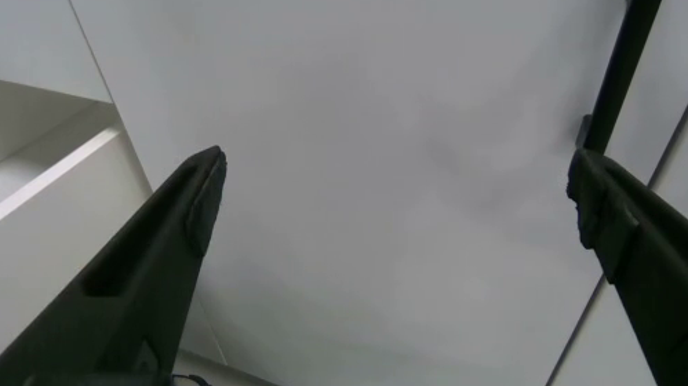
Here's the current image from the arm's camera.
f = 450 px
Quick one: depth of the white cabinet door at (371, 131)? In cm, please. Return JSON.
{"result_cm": 28.5}
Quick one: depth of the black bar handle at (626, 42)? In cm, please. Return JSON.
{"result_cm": 17.9}
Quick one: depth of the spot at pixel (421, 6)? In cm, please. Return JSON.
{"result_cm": 22.1}
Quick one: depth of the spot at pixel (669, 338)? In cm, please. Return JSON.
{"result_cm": 8.0}
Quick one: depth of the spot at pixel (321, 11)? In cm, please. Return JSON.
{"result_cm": 24.3}
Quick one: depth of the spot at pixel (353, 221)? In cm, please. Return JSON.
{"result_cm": 34.7}
